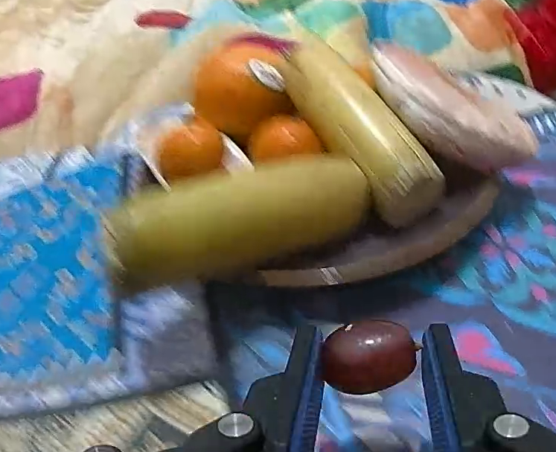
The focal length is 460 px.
**For this photo, is point (114, 277) or point (155, 62) closer to the camera?**
Point (114, 277).

**How far does the camera sit from point (530, 21)?**
Approximately 53.1 centimetres.

**Is it point (146, 319) or point (56, 115) that's closer to the camera?**
Point (146, 319).

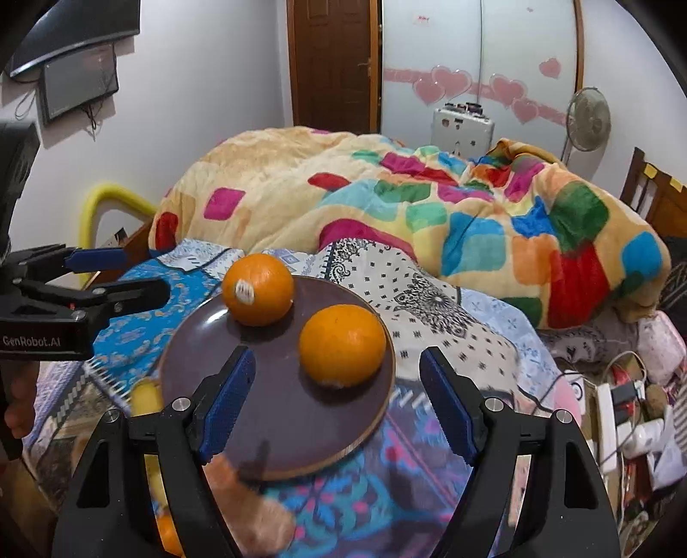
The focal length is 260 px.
**For this photo, is point (240, 444) or point (302, 183) closer to the camera?**
Point (240, 444).

**How far does the camera sit from point (185, 132)?**
Approximately 121.6 centimetres.

**Is it point (238, 164) or point (187, 139) that's closer to the camera?**
Point (238, 164).

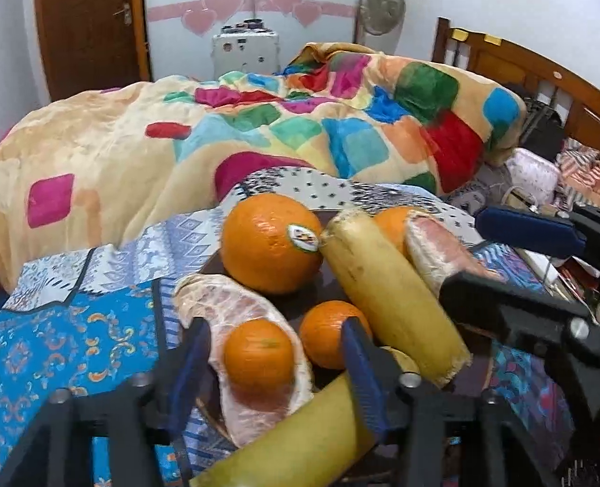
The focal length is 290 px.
**For this photo, is point (63, 144) or point (209, 456) closer to the camera?**
Point (209, 456).

**How far does the camera sit from point (42, 226)?**
Approximately 28.9 centimetres.

**Is it point (212, 451) or point (113, 57) that's closer to the camera?**
Point (212, 451).

